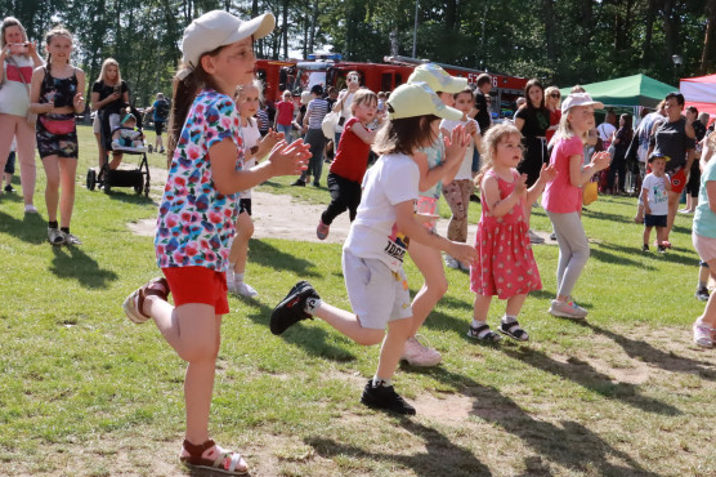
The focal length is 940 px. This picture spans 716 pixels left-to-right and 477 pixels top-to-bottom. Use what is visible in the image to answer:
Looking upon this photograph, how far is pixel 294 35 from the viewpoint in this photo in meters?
57.4

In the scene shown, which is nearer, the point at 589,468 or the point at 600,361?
the point at 589,468

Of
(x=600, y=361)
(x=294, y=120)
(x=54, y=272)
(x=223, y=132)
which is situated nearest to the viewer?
(x=223, y=132)

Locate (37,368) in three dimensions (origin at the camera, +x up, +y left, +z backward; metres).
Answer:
(-0.71, 1.74, -5.43)

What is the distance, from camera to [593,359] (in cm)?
640

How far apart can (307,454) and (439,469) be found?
0.61m

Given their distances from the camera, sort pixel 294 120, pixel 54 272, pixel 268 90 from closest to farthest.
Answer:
pixel 54 272
pixel 294 120
pixel 268 90

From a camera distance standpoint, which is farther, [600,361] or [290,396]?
[600,361]

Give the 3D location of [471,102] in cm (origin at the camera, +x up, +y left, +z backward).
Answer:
(157, -132, -1074)

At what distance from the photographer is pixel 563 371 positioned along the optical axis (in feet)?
19.8

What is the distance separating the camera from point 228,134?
3.92 m

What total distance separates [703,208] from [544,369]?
2.06 m

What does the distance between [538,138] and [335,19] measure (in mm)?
40279

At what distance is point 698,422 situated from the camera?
199 inches

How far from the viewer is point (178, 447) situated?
4404 mm

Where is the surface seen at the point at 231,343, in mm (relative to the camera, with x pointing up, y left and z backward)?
(-669, 798, -6161)

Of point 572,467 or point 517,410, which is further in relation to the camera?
point 517,410

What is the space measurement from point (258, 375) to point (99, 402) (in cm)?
96

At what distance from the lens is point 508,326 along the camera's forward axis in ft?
22.4

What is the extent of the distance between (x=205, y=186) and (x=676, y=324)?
16.5 feet

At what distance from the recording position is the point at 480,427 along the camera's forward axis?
4.88 meters

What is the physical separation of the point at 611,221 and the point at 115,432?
12.5 metres

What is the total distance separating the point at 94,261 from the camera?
28.8 ft
